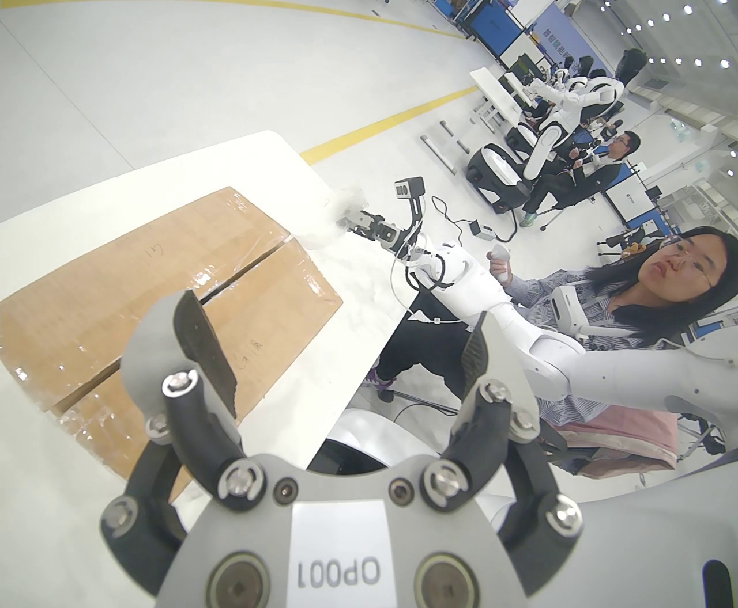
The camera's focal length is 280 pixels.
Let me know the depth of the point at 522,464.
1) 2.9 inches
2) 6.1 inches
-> 1)
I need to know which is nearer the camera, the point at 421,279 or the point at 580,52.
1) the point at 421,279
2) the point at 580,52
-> 1)
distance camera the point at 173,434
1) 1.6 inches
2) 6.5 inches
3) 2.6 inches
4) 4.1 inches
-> 3)
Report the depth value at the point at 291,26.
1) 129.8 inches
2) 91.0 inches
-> 2)
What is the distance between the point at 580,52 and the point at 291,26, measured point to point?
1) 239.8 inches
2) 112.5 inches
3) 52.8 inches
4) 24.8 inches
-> 1)
